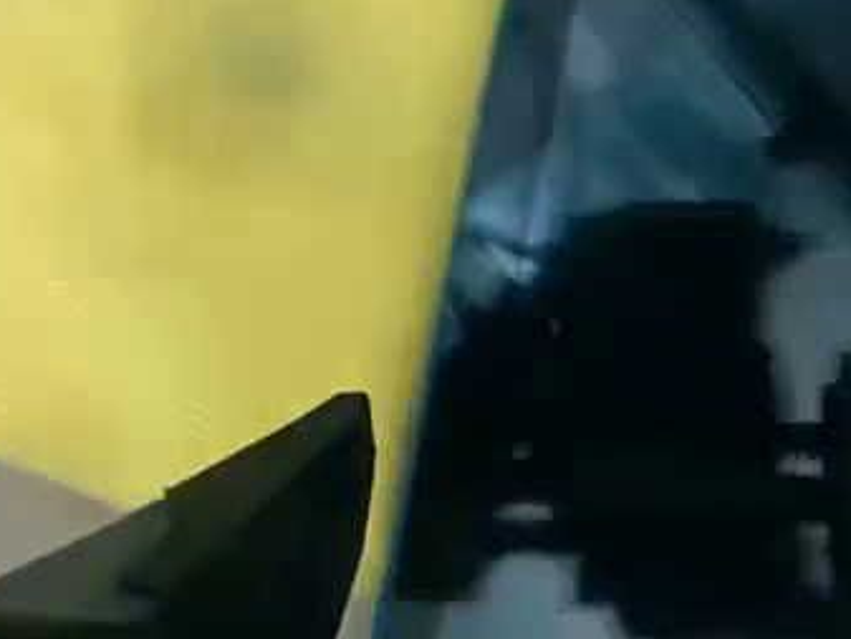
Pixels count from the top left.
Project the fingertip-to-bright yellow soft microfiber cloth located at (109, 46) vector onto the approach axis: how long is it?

5.0 cm more.

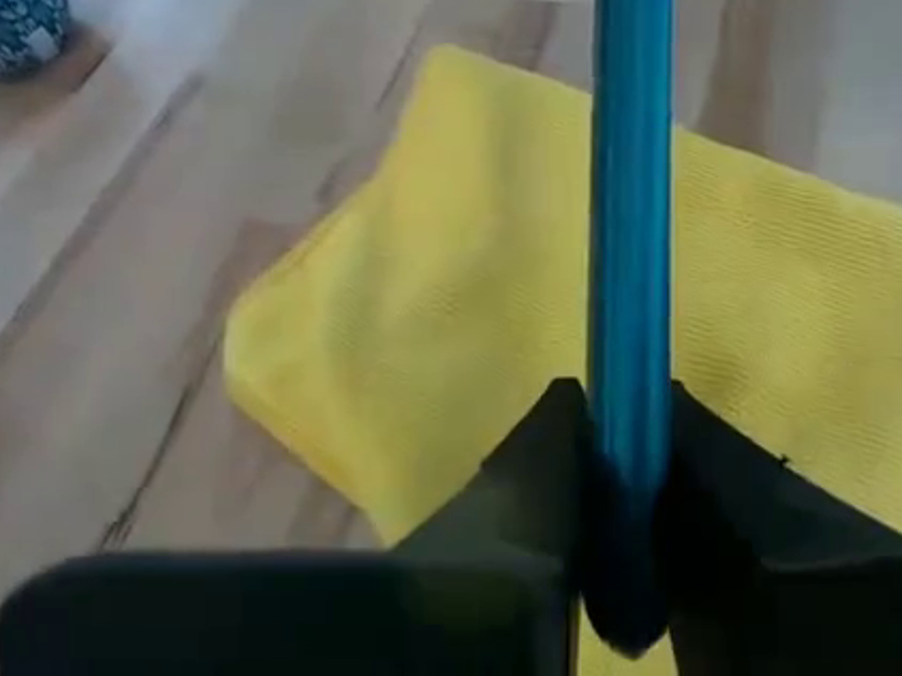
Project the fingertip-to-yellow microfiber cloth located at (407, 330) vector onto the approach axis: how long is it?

11.4 cm more.

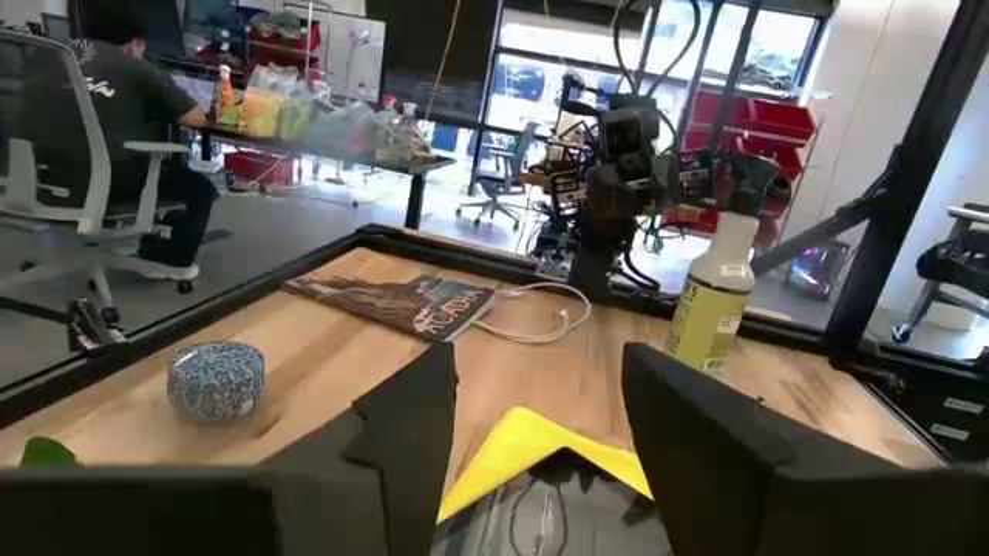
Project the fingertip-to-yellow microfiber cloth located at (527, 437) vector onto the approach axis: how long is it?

24.0 cm more.

